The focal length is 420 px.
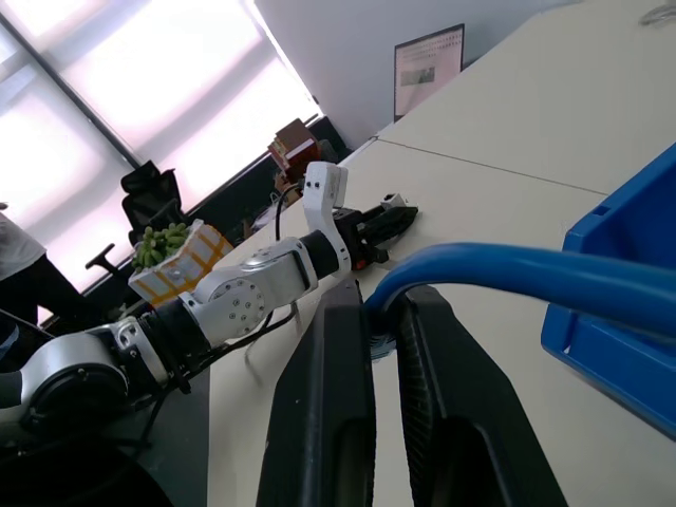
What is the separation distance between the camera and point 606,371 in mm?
165

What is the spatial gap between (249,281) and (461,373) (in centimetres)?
31.9

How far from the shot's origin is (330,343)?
0.07 m

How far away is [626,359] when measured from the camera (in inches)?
6.13

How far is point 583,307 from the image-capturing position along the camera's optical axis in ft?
0.17

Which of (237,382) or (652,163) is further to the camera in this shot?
(237,382)

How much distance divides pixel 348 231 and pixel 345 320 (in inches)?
14.19

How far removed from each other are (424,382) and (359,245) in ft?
1.26

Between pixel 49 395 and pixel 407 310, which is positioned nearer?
pixel 407 310

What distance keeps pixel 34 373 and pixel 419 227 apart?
38.2cm

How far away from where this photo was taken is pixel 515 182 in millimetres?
428

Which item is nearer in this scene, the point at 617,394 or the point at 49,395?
the point at 617,394

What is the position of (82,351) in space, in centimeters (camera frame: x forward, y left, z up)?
(31.1, 18.8, -7.2)

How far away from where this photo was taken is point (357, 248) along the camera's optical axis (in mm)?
446

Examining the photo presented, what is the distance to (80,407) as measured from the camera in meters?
0.30

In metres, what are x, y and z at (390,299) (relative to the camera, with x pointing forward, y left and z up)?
(0.081, -0.011, -0.009)

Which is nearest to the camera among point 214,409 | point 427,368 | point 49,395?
point 427,368

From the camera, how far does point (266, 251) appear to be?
0.40 m

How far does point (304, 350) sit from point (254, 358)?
1.306 feet

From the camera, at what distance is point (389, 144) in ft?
2.46

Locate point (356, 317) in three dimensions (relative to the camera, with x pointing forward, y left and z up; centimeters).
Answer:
(7.8, -0.5, -1.2)

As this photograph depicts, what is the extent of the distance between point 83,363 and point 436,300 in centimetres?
30.3

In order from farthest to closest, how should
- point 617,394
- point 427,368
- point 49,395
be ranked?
point 49,395
point 617,394
point 427,368
